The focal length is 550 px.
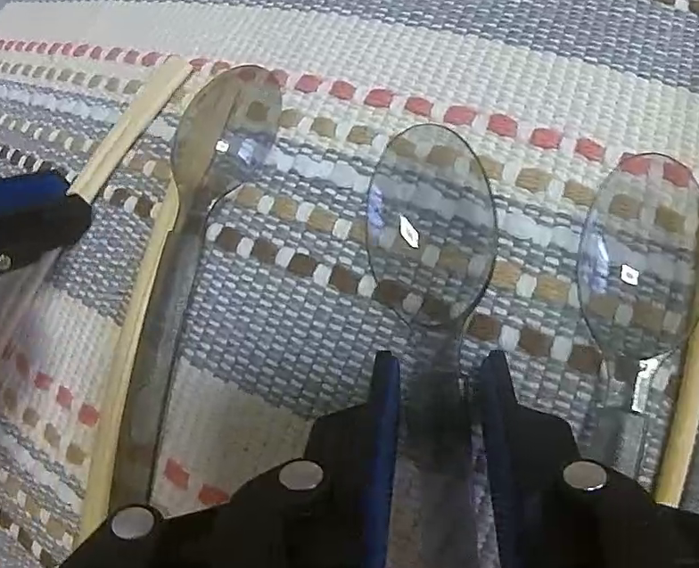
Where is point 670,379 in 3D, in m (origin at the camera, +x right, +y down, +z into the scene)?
(0.076, 0.025, 0.114)

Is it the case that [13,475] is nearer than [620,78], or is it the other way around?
[620,78]

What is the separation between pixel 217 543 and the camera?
0.069 meters

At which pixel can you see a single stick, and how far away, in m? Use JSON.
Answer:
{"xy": [698, 338], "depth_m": 0.112}

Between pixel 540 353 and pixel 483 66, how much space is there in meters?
0.088

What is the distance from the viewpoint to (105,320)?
0.165 metres

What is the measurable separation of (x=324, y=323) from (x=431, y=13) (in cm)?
10.7

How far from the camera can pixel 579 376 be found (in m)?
0.121

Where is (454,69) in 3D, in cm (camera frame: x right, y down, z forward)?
(3.1, -6.5, 15.6)

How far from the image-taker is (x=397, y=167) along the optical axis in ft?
0.495

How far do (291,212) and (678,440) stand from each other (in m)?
0.119

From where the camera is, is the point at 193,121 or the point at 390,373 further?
the point at 193,121

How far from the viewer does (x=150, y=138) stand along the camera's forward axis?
7.18 inches

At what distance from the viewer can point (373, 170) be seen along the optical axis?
15.3 centimetres

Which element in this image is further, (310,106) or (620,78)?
(310,106)

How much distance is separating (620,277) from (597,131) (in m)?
0.043

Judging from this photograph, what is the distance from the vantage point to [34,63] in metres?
0.227

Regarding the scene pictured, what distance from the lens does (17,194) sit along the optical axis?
0.159 m
